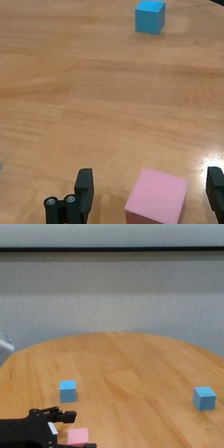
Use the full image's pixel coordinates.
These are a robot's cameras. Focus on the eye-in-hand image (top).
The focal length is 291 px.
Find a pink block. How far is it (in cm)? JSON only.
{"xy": [155, 197], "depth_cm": 16.6}
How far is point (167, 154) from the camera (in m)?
0.23
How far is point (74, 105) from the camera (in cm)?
27.2
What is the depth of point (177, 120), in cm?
25.2
